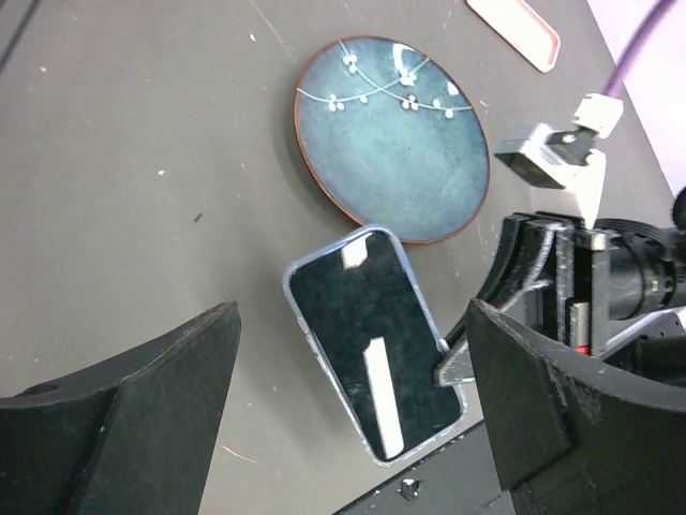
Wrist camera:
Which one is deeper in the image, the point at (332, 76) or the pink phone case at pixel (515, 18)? The pink phone case at pixel (515, 18).
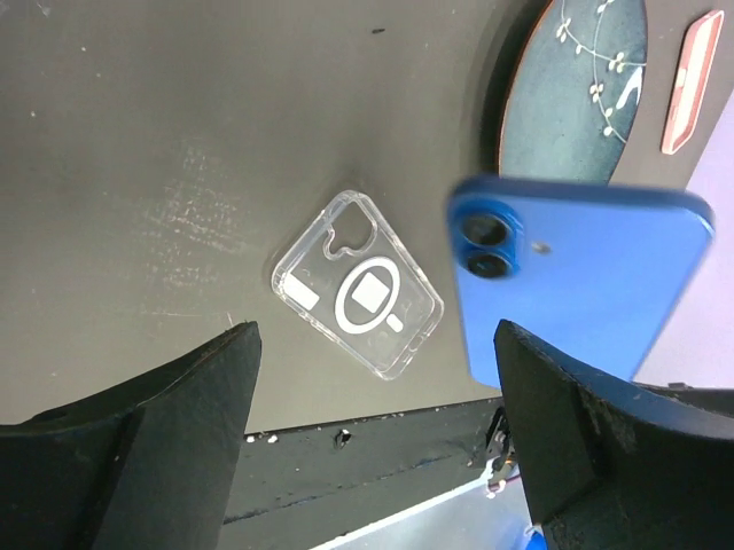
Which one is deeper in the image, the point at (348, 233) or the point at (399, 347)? The point at (399, 347).
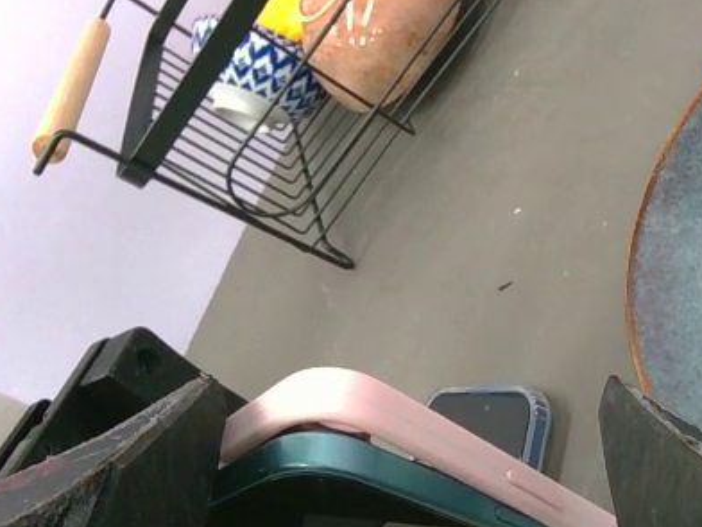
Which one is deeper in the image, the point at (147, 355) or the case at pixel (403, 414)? The point at (147, 355).
